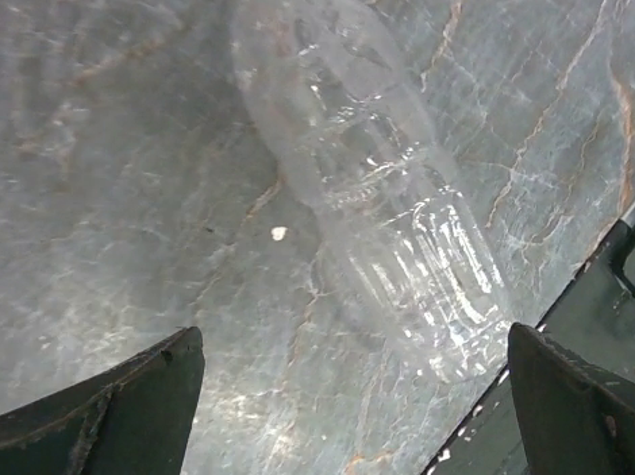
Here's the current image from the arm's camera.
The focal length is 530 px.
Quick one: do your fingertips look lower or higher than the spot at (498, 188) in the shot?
lower

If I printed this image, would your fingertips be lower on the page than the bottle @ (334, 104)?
yes

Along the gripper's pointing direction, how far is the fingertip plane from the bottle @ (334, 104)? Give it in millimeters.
91

